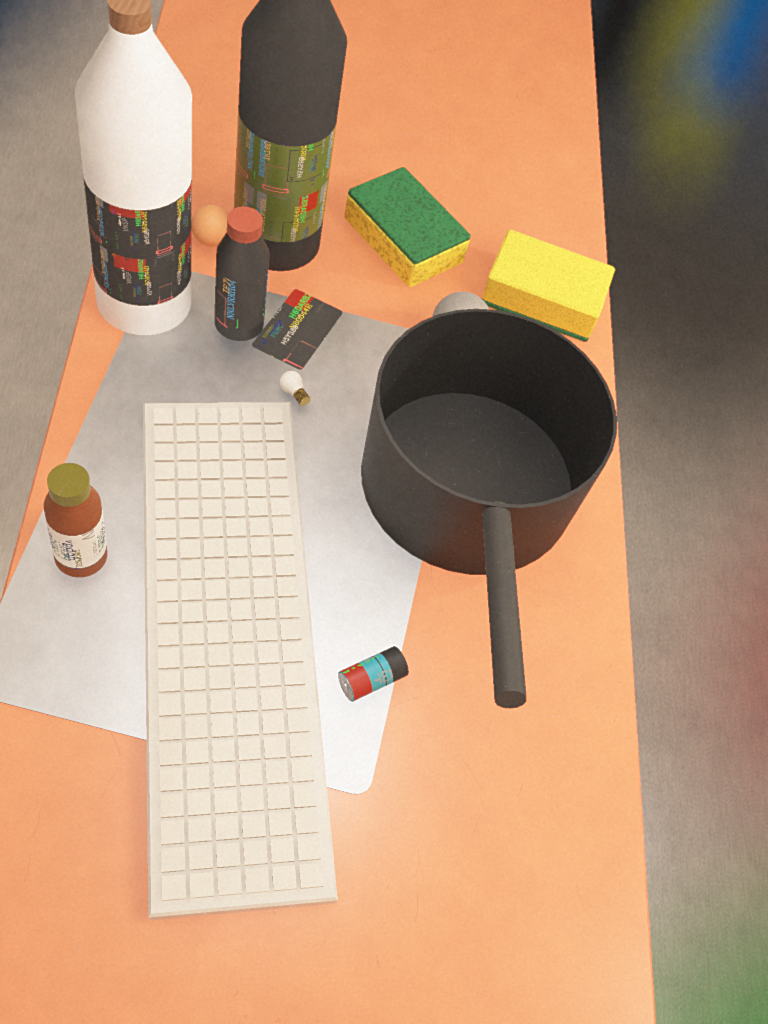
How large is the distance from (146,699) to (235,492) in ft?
0.637

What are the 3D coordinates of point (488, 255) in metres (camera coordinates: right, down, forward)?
(0.108, -0.265, 1.155)

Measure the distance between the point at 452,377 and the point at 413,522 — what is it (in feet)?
0.582

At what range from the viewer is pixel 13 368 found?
1.860m

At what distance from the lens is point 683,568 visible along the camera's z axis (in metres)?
1.848

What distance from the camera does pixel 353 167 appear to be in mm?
1194

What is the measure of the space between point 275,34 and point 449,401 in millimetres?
348

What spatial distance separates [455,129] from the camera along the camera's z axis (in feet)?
4.103

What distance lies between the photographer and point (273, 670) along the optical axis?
2.826 feet

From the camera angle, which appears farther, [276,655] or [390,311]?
[390,311]

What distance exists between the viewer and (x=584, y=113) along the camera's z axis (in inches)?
51.13

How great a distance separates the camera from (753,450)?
2.002m

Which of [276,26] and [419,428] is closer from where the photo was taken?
[276,26]

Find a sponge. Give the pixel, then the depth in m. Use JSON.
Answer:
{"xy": [406, 226], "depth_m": 1.105}

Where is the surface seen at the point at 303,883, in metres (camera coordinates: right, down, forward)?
(-0.056, 0.260, 0.782)

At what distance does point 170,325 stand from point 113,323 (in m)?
0.052

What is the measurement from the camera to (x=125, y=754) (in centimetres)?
82.9

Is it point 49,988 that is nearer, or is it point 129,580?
point 49,988
